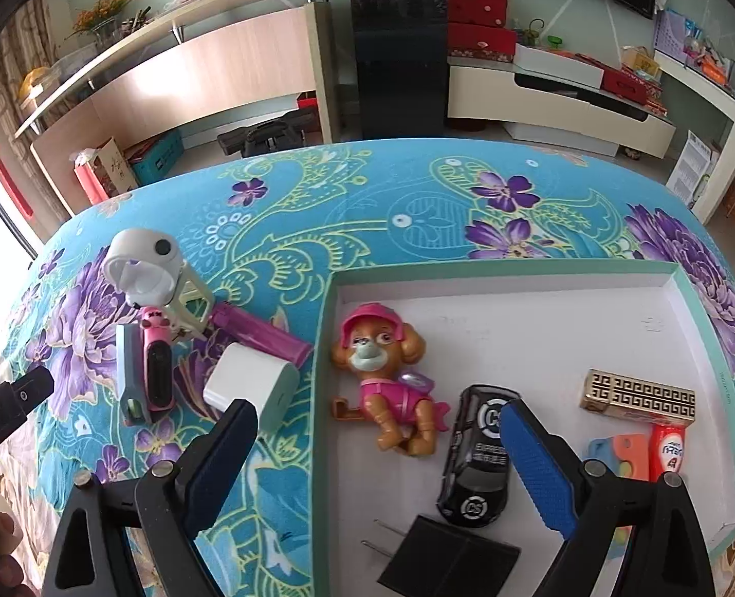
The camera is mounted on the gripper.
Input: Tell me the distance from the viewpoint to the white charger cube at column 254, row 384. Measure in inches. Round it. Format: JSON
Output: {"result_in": 6}
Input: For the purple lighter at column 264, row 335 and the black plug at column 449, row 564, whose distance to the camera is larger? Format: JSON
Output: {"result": "purple lighter"}
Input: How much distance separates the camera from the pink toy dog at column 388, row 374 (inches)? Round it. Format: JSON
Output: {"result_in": 6}
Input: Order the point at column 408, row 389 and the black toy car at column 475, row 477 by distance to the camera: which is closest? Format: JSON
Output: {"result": "black toy car at column 475, row 477"}
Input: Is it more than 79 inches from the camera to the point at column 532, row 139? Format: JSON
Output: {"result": false}
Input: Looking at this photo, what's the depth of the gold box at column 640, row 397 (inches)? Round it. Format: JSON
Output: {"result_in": 5}
